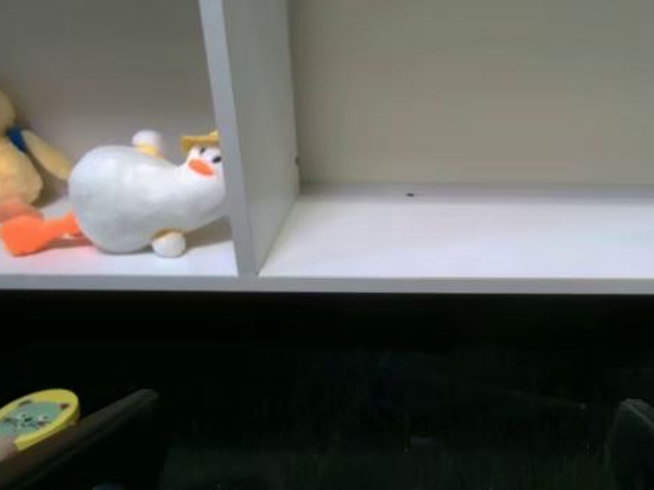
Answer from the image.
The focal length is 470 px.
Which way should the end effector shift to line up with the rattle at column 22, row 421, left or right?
left
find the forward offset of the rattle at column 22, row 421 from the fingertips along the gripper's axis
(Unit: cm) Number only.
13.2
